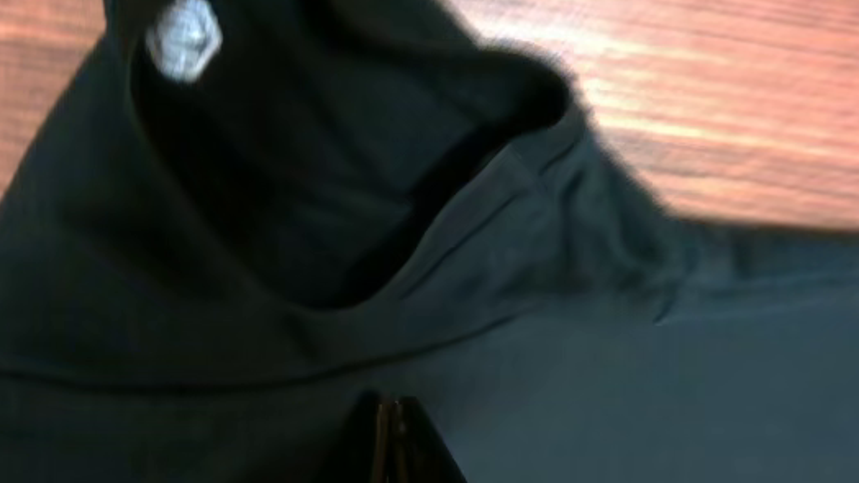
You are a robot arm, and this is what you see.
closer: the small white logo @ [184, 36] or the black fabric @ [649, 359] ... The small white logo.
